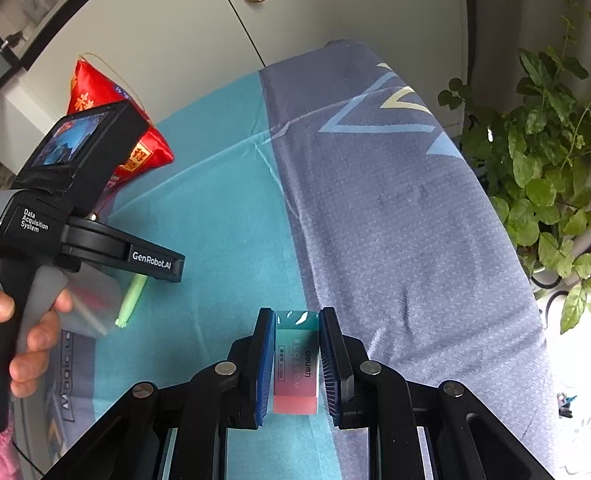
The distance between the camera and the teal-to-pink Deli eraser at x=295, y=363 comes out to 11 cm.
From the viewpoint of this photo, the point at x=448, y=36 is 48 cm away.
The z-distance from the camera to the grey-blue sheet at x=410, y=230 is 18 cm.
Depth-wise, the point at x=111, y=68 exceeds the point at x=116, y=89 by 15 cm.
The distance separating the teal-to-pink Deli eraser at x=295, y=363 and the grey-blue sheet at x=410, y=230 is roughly 12 cm.
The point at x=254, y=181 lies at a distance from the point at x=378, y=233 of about 13 cm.
